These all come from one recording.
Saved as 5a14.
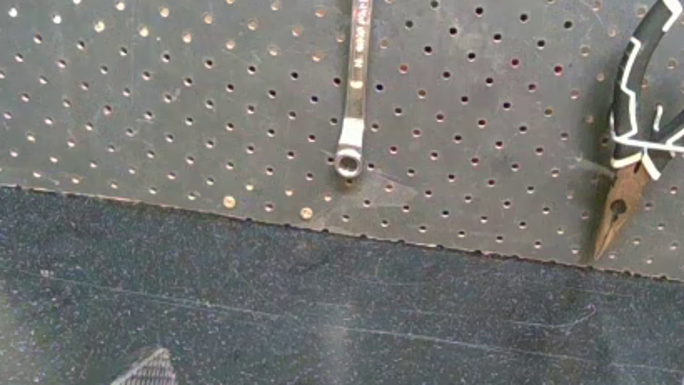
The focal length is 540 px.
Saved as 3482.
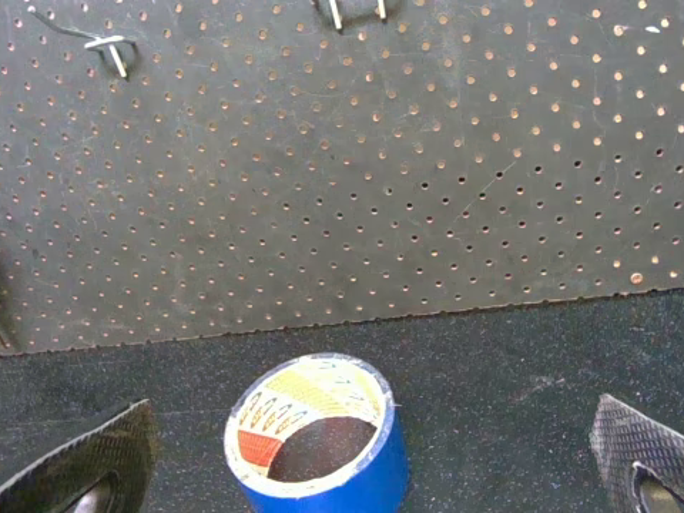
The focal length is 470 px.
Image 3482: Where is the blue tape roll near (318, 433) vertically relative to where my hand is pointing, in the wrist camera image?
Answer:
Should be 15.7 centimeters down.
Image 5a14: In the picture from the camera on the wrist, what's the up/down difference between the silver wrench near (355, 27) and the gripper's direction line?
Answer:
Roughly 1.3 centimeters up.
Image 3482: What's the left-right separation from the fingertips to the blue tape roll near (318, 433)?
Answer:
It comes to 3.8 centimeters to the left.
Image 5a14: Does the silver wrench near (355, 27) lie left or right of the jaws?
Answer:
Pretty sure it's left.
